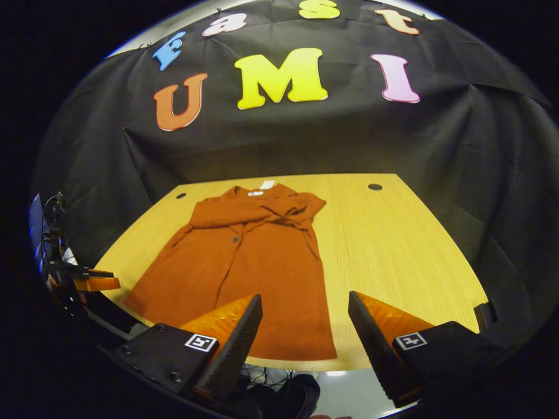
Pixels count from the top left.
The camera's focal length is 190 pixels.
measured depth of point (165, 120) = 0.693 metres
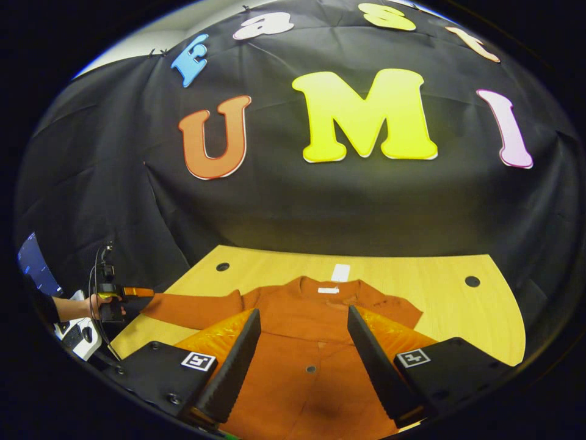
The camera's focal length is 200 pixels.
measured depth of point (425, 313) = 0.353 metres
